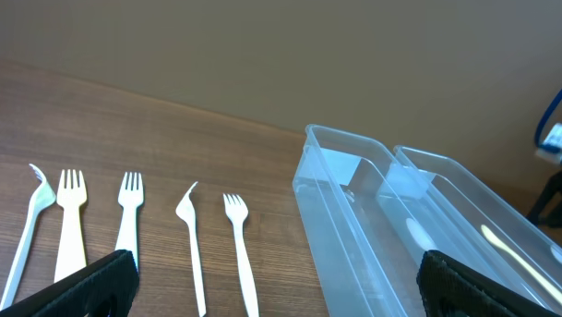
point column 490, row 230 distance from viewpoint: 43.3 cm
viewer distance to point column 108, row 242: 28.5 cm
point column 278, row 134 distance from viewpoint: 62.0 cm
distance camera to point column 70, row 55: 53.2 cm
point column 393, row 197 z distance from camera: 44.6 cm
